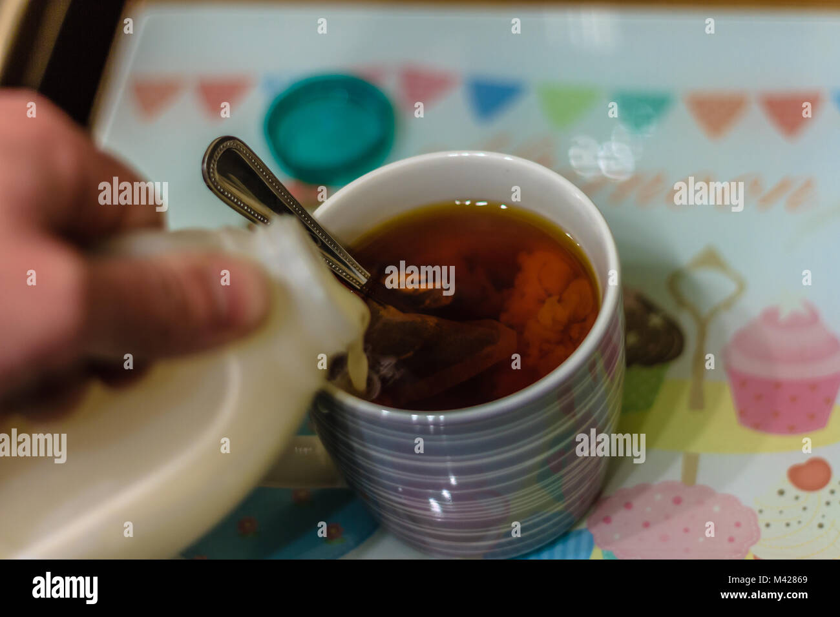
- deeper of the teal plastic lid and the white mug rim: the teal plastic lid
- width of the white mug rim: 7.9 cm
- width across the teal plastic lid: 4.1 cm
